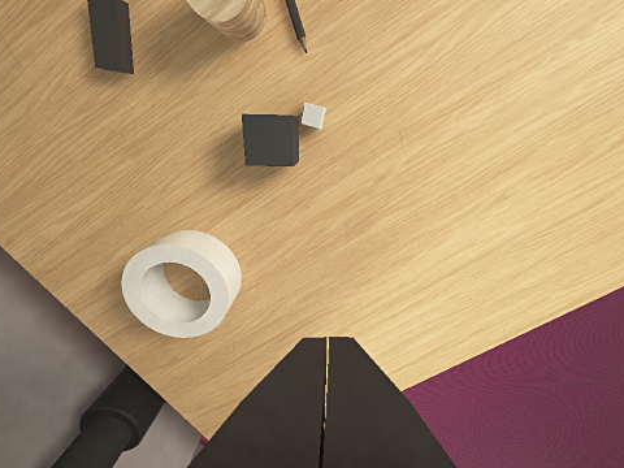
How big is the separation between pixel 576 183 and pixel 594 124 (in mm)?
63

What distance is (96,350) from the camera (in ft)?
1.922

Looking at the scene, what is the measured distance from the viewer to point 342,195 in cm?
34.5

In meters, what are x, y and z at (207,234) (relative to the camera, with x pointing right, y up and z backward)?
(-0.122, -0.001, -0.372)

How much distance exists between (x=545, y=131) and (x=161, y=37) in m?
0.401

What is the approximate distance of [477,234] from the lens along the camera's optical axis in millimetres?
347

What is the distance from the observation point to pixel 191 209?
1.198ft

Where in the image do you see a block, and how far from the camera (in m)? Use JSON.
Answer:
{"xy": [271, 139], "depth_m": 0.287}

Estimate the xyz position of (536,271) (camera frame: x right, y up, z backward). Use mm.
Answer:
(278, -46, -356)

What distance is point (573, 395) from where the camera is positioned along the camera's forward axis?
142.9 cm

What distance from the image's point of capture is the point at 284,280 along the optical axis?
386mm

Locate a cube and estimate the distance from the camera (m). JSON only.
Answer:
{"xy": [312, 116], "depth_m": 0.301}

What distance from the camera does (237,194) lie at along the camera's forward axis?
1.164 feet

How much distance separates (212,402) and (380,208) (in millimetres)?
374

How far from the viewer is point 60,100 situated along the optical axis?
0.337 metres

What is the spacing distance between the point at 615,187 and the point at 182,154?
0.484 m
